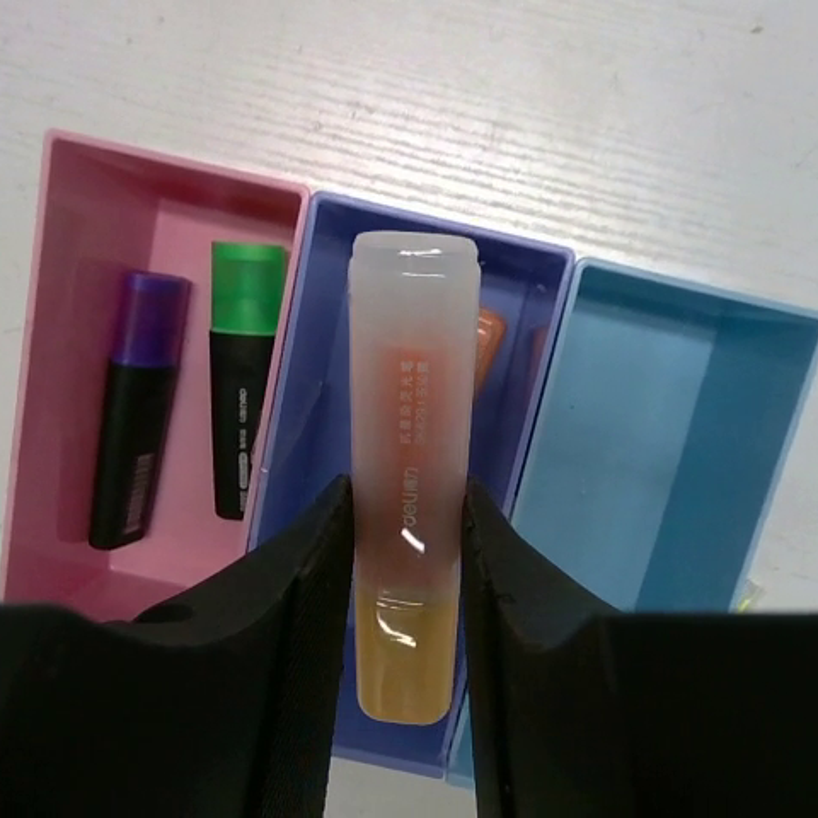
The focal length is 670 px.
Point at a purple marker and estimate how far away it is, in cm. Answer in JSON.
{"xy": [140, 411], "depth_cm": 24.2}
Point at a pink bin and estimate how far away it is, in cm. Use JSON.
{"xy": [65, 256], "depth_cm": 19.6}
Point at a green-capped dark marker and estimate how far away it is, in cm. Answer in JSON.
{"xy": [237, 384], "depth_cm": 24.4}
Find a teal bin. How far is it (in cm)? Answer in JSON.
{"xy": [660, 443], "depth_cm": 26.2}
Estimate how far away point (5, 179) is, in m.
0.250
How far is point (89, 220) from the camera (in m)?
0.204
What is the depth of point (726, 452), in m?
0.224
